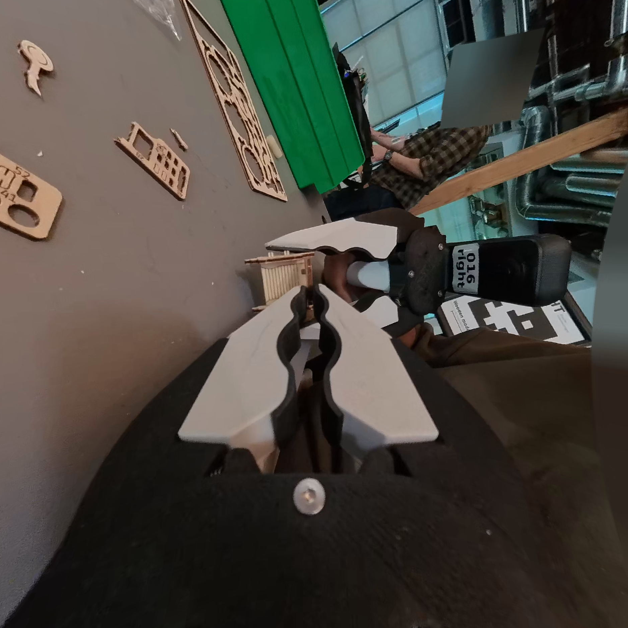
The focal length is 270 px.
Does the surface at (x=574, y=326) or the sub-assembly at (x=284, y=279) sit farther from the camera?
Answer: the surface at (x=574, y=326)
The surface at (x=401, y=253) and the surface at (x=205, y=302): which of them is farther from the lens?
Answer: the surface at (x=401, y=253)
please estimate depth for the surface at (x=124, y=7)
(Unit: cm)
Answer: 15.6cm
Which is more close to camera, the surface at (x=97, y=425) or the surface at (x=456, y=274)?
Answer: the surface at (x=97, y=425)
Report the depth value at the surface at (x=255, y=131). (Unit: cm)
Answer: 29.4cm
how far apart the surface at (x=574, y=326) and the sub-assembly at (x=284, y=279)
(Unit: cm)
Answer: 82.5cm
